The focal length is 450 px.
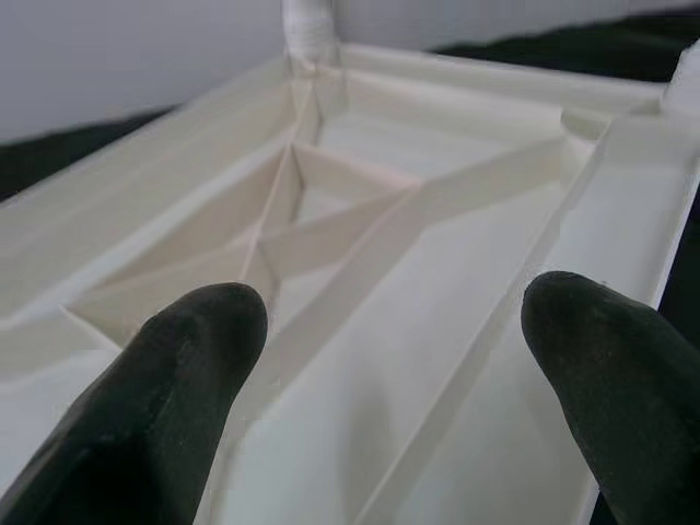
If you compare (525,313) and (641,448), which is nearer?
(641,448)

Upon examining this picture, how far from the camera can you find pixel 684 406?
2.37 inches

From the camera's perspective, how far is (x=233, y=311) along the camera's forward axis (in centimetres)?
8.9

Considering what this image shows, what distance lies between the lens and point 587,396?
80 mm

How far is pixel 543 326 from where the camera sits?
0.095 m

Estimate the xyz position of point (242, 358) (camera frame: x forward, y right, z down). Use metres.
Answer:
(0.090, -0.023, 0.020)

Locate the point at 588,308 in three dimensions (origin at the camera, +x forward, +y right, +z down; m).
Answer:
(0.079, 0.042, 0.008)

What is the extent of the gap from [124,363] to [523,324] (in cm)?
8.4

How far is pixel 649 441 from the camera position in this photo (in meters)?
0.065

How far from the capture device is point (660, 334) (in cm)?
6.9

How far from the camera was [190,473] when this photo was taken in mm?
68

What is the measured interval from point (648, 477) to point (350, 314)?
16.6 cm

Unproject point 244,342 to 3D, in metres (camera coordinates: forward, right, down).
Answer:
(0.092, -0.022, 0.017)

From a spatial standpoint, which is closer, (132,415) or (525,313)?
(132,415)

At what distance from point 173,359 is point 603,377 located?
0.228 ft

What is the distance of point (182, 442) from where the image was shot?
0.215 ft

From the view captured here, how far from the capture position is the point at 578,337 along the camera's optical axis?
0.082 metres

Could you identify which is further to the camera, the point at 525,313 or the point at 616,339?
the point at 525,313

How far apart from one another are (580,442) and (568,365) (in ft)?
0.049
